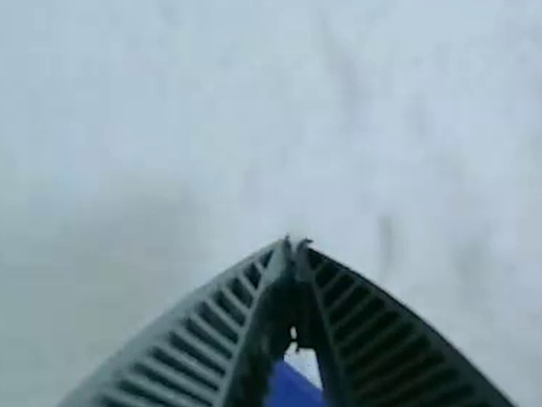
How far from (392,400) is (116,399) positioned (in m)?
0.037

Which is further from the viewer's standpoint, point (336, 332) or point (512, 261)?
point (512, 261)

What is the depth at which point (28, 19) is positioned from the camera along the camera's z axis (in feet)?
0.568

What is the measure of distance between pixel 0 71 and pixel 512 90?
0.133 meters

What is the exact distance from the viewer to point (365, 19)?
172 millimetres

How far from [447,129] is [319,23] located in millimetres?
44

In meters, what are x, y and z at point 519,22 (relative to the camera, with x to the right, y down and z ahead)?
(0.068, -0.049, 0.171)

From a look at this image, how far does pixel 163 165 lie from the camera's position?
0.548ft

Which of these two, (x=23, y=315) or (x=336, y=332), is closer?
(x=336, y=332)

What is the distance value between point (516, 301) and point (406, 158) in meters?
0.045

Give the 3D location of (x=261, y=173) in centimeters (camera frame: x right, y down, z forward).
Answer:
(-0.2, -0.8, 16.6)

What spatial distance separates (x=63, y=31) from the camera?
0.566ft

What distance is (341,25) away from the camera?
17.2 cm

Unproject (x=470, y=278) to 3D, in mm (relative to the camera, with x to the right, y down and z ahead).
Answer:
(50, 19, 162)

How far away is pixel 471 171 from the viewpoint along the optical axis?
16.6cm

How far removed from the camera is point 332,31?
17.2 centimetres

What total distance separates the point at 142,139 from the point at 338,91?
0.169 ft

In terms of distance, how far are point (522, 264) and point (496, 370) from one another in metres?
0.027

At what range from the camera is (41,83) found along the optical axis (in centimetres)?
17.1

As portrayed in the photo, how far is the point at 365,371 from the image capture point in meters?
0.096
